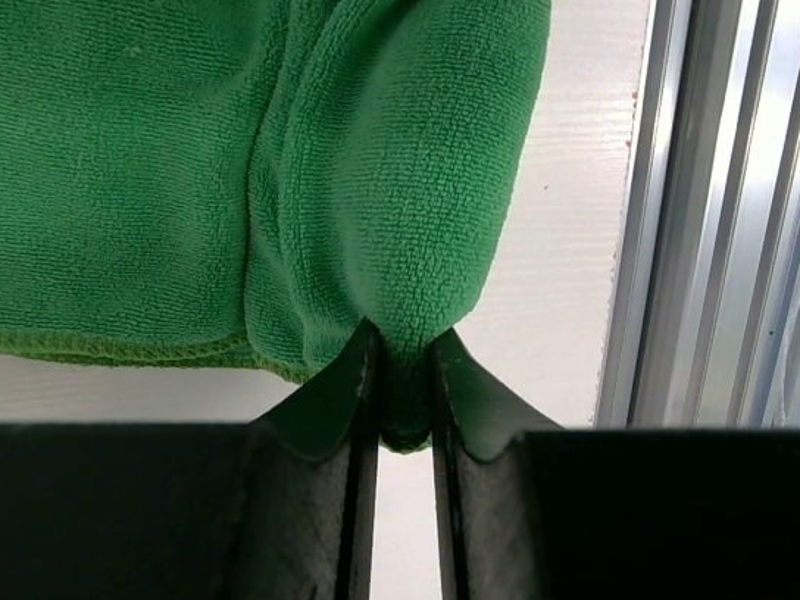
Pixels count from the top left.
Operator: I need to line up with the green towel at <408, 181>. How far sideways in centimeters?
Robot: right: 0.1
Operator: Compute the depth of the green towel at <408, 181> in camera coordinates. Report lengths in centimeters. Just the number.
Robot: 12.3
